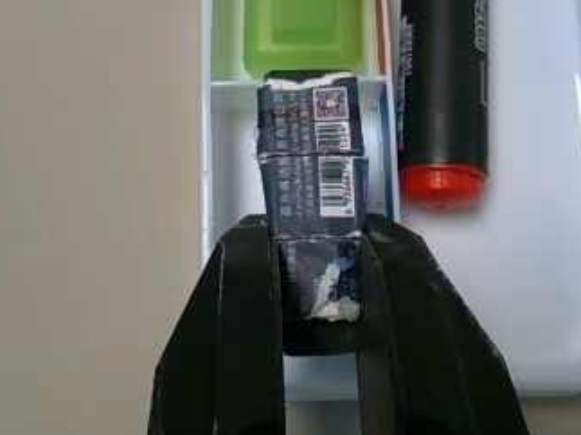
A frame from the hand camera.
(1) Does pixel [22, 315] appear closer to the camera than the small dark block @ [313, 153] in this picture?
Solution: No.
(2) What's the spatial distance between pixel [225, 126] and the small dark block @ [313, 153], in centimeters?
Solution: 4.4 centimeters.
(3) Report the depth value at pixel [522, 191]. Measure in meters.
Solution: 0.149 meters.
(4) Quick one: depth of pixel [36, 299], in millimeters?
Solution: 149 millimeters.
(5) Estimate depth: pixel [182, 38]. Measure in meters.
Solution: 0.160 meters.
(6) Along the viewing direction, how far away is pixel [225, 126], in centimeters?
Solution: 15.2 centimeters.
